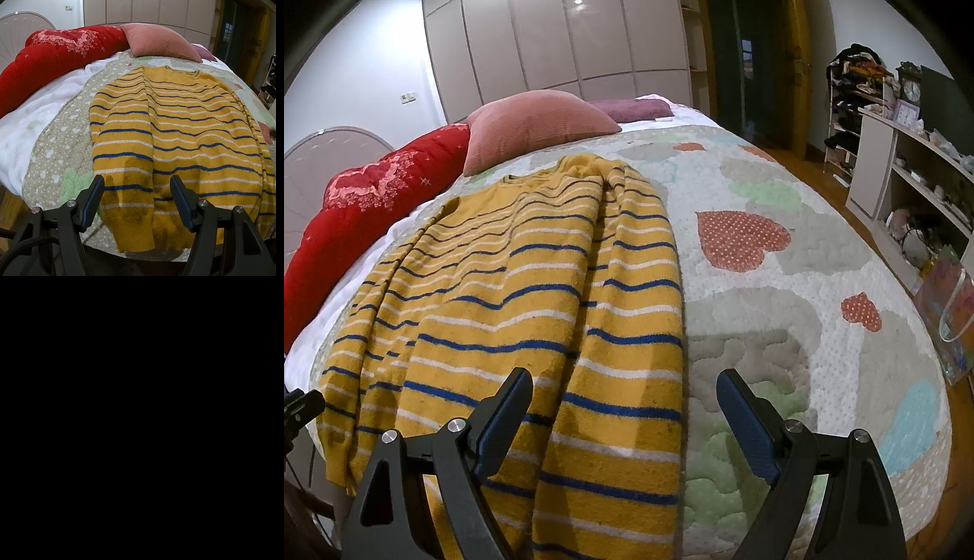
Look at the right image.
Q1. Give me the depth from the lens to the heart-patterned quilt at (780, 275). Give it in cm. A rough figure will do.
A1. 19 cm

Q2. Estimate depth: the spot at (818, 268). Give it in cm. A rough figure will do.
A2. 19 cm

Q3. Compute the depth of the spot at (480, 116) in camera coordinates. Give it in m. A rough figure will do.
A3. 0.57 m

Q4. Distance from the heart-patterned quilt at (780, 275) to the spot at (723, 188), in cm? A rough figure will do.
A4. 16 cm

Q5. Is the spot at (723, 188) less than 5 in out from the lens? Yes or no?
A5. no

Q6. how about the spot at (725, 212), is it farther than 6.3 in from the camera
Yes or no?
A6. yes

